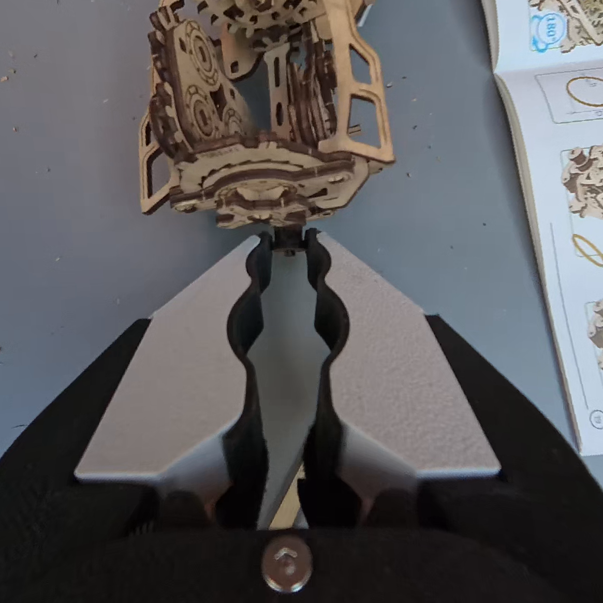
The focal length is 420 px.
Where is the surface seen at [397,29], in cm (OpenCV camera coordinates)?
(4.2, -12.1, 17.6)

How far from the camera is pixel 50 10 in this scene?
179 mm

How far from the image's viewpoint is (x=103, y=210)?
0.17 metres

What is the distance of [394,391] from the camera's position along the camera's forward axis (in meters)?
0.08

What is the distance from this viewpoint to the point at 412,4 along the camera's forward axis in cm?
17.7

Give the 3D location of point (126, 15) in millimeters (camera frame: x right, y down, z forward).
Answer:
(-80, -131, 178)

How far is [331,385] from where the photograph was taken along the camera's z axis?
8.0 centimetres

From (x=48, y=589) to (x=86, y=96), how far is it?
0.611 feet

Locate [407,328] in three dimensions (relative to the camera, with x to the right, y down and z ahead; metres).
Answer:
(0.023, 0.005, 0.093)

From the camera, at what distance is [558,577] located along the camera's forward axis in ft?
0.18

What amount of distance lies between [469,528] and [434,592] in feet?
0.04

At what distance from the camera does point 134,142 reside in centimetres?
17.1

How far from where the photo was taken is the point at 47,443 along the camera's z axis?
69 mm

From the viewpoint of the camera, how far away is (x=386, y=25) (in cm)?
17.6
